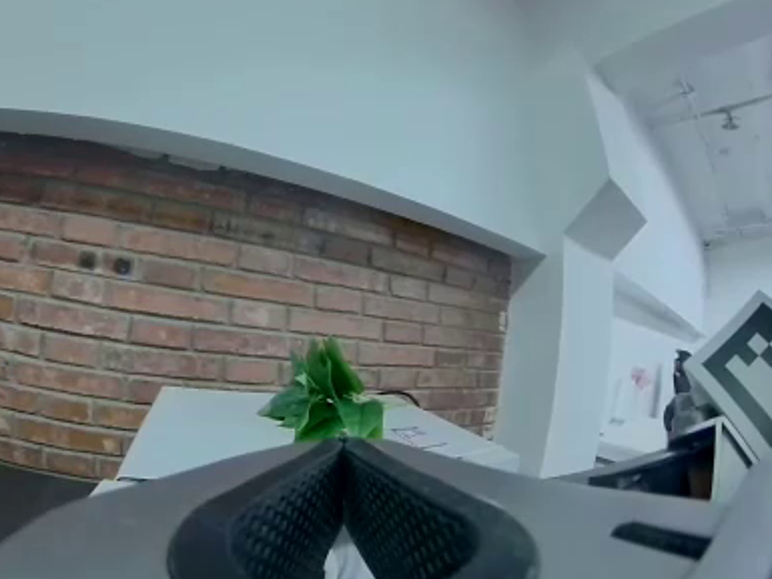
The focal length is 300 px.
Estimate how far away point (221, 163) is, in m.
0.524
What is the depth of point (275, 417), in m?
0.365
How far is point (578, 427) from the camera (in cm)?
78.4
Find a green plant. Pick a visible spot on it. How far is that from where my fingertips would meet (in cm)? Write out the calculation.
Where the fingertips would meet: at (363, 434), depth ~ 11.0 cm
Green plant: at (323, 403), depth ~ 33.4 cm
Forward = object depth - fingertip depth = 33.4 - 11.0 = 22.4 cm
Right of the fingertips ~ -3.0 cm
Down from the fingertips ~ 7.1 cm
Total distance = sqrt(forward**2 + right**2 + down**2) = sqrt(22.4**2 + (-3.0)**2 + 7.1**2) = 23.7 cm
